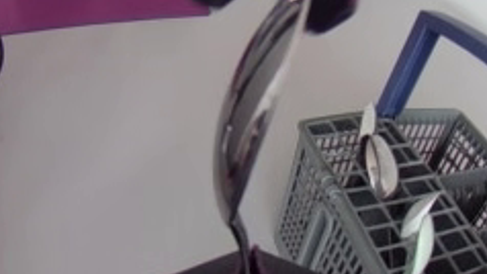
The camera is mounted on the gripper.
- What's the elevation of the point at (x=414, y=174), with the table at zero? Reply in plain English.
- Relative to the table, the height of the point at (x=414, y=174) is 11.5 cm.
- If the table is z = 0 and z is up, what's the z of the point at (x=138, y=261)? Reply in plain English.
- Relative to the table, the height of the point at (x=138, y=261) is 0.0 cm.
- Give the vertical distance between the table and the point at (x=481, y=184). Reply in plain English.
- The point at (x=481, y=184) is 9.7 cm above the table.
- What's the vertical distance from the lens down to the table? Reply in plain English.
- The lens's height over the table is 30.4 cm.
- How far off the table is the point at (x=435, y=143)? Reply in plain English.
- Relative to the table, the height of the point at (x=435, y=143) is 8.9 cm.
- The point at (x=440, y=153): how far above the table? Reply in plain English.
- Relative to the table, the height of the point at (x=440, y=153) is 8.1 cm.
